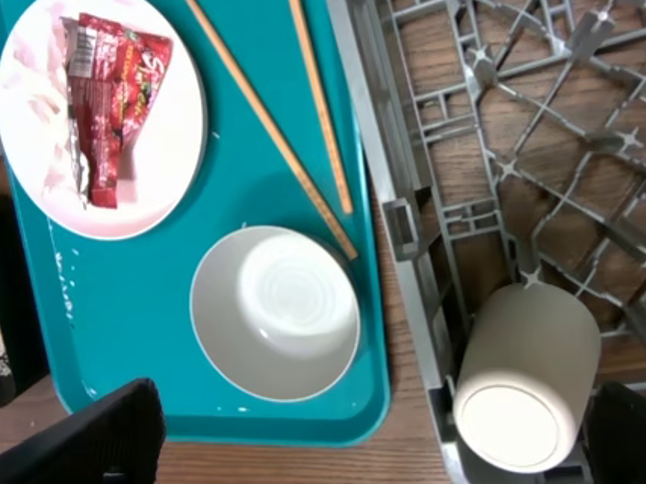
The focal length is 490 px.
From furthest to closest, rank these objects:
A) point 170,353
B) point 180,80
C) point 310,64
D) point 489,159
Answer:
1. point 170,353
2. point 180,80
3. point 310,64
4. point 489,159

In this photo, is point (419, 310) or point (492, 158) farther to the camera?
point (492, 158)

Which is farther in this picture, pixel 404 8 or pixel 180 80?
pixel 180 80

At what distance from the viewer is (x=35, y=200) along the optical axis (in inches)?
16.06

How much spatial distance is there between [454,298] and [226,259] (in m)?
0.157

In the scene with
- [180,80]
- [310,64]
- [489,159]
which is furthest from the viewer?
[180,80]

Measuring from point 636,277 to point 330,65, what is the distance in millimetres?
235

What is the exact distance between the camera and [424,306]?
0.233m

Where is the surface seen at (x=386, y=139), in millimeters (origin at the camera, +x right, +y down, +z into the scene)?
(31, -49, 232)

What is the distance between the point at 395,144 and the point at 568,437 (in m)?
0.157

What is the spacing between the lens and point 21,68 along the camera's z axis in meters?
0.394

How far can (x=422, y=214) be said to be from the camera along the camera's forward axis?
31.1cm

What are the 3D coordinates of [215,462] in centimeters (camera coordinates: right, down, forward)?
(-8.9, 18.5, 42.9)

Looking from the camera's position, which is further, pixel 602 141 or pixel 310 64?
pixel 310 64

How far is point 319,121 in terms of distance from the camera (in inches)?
12.88

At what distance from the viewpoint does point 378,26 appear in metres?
0.253

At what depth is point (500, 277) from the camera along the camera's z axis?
0.304 metres

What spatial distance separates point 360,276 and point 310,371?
0.076 m

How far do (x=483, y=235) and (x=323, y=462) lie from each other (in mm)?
222

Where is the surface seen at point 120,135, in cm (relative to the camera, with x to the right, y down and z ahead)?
(-14.7, -7.8, 37.3)

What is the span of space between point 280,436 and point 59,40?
33.8 centimetres

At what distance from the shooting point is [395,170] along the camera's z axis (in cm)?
23.5

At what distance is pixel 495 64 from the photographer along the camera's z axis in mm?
276
